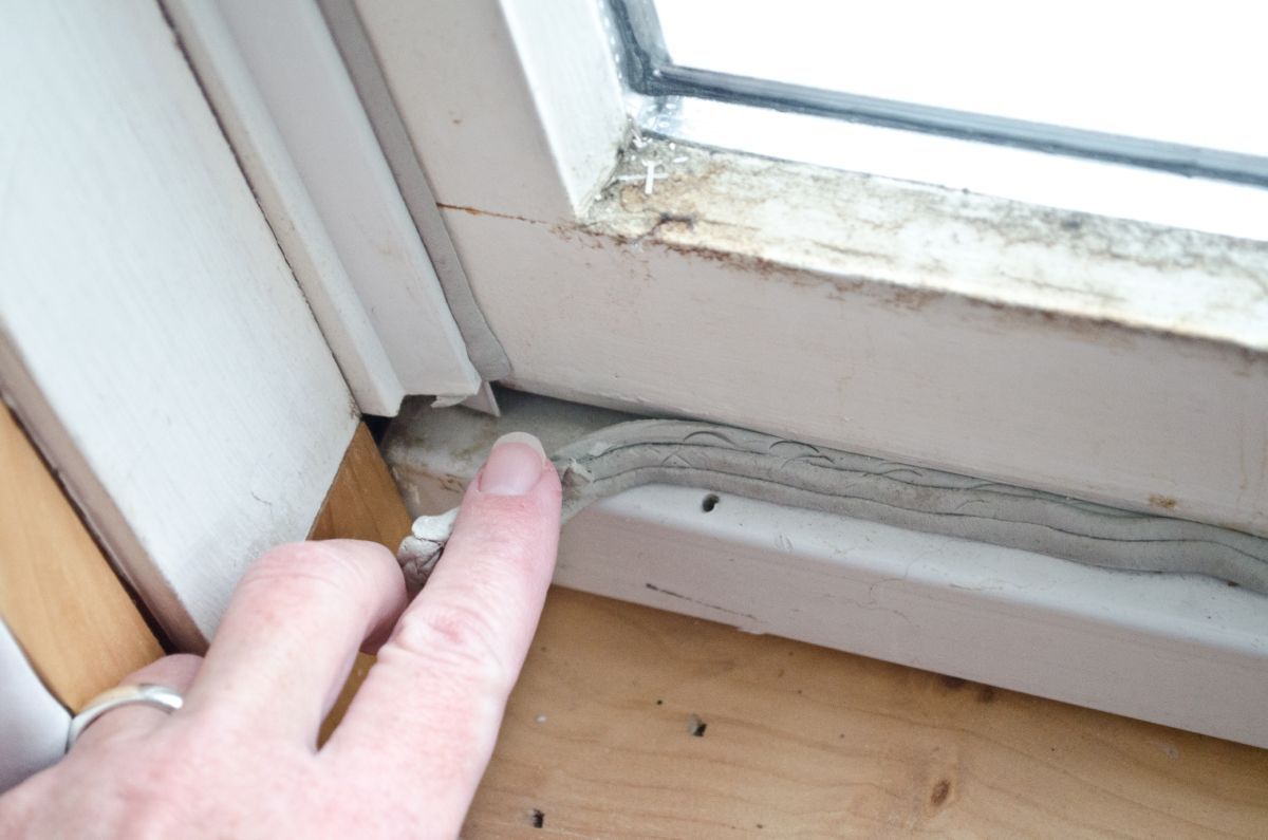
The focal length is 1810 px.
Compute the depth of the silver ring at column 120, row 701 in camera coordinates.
31.5 cm
